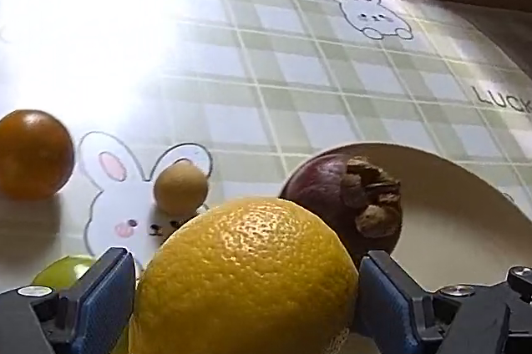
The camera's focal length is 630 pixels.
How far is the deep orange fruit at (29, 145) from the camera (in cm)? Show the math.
Actual size ≈ 4.2 cm
Edge pixels: (29, 109), (29, 200)
Apparent size = 200 - 109 = 91 px
Depth = focal length * actual size / apparent size = 630 * 4.2 / 91 = 29.1 cm
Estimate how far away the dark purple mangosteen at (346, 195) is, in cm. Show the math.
Actual size ≈ 5.9 cm
Edge pixels: (307, 161), (398, 241)
Apparent size = sqrt((398 - 307)^2 + (241 - 161)^2) = 121 px
Depth = focal length * actual size / apparent size = 630 * 5.9 / 121 = 30.7 cm
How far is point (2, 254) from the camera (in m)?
0.261
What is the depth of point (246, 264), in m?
0.139
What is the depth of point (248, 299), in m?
0.134
